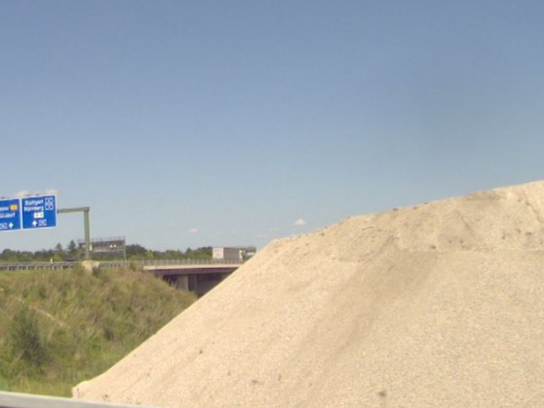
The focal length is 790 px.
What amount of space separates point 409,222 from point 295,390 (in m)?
10.0

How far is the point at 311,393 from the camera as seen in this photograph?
27049 mm

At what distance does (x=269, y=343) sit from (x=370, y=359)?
188 inches

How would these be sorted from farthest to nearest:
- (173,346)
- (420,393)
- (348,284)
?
(173,346), (348,284), (420,393)

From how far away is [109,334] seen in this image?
237ft

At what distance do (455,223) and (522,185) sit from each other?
3109 millimetres

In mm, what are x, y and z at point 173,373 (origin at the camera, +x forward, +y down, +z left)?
(33112, 6858, 4102)

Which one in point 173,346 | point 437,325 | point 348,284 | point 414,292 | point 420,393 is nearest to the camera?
point 420,393

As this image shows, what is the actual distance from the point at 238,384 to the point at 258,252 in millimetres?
14386

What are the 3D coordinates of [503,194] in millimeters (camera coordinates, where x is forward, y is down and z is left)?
(34380, -252, -8829)

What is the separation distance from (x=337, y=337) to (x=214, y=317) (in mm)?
8592

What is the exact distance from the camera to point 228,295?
38.3 meters

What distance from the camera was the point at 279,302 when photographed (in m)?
33.5

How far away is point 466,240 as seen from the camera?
3221cm

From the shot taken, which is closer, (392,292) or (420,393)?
(420,393)

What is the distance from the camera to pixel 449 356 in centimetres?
2673

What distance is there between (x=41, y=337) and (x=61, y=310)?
34.9 ft

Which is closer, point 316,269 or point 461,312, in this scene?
point 461,312

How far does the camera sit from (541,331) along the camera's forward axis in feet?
89.3

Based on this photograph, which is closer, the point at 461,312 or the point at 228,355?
the point at 461,312

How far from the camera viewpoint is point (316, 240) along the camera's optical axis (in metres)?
37.9

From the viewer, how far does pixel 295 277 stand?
114 ft

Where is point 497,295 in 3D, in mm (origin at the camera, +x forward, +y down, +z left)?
(28847, 3046, -7318)
